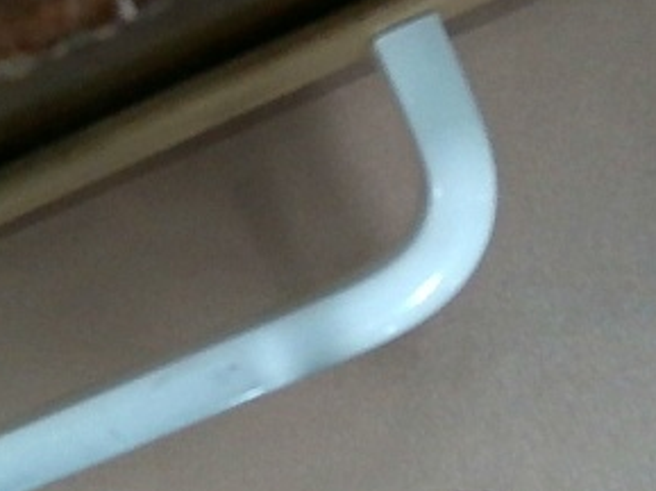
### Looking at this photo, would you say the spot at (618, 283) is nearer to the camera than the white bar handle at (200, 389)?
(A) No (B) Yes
A

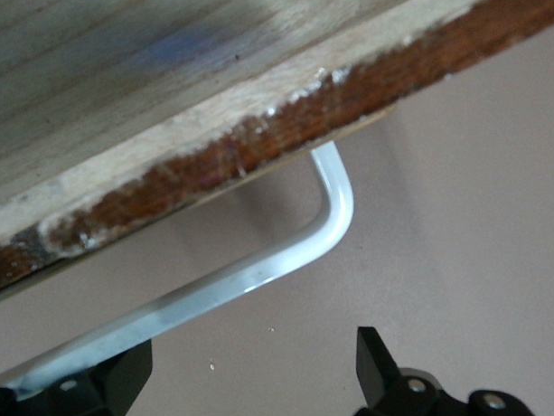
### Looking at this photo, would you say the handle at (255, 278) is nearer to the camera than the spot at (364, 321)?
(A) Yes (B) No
A

